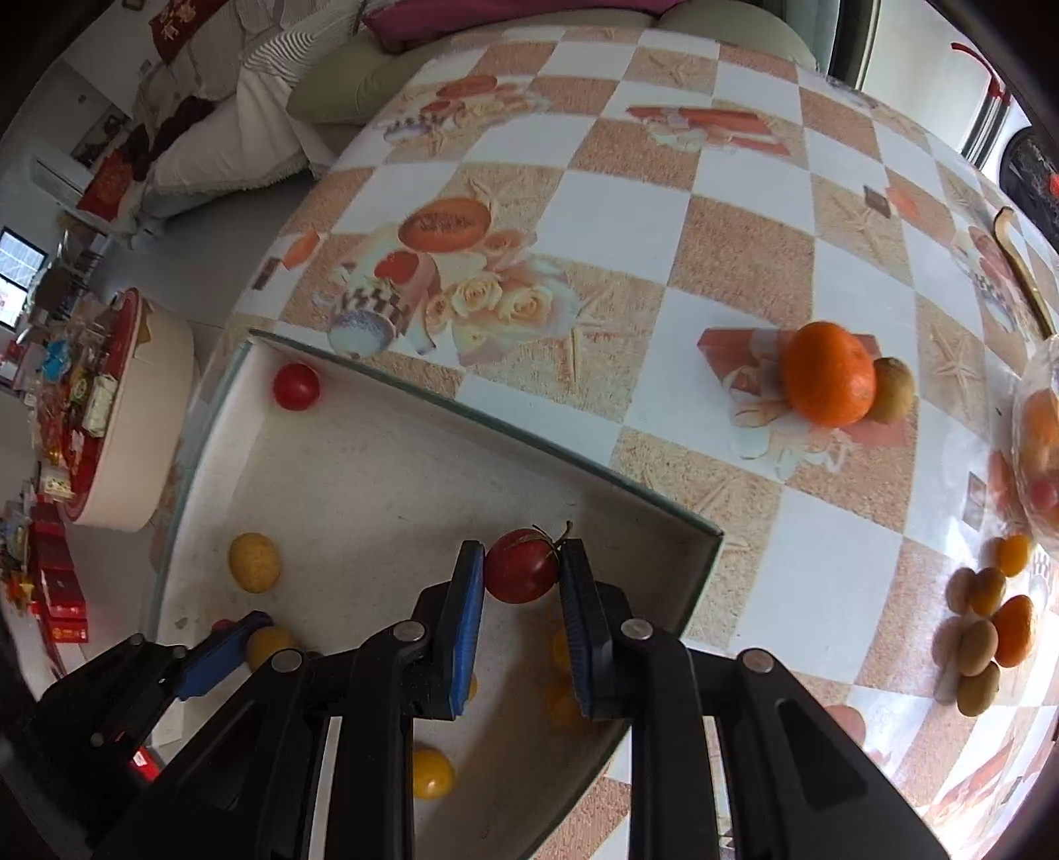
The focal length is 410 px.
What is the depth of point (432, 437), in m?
0.155
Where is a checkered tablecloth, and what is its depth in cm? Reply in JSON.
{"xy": [629, 199], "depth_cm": 16.3}
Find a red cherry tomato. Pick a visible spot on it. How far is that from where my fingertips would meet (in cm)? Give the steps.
Where the fingertips would meet: at (522, 564), depth ≈ 12.9 cm
Red cherry tomato: at (520, 566), depth ≈ 11.6 cm
Forward = object depth - fingertip depth = 11.6 - 12.9 = -1.3 cm
Right of the fingertips ≈ -0.1 cm
Down from the fingertips ≈ -0.3 cm
Total distance = sqrt(forward^2 + right^2 + down^2) = sqrt((-1.3)^2 + (-0.1)^2 + (-0.3)^2) = 1.3 cm
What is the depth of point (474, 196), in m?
0.183
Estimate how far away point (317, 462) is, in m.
0.165
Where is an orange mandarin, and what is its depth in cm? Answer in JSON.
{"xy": [828, 372], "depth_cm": 10.2}
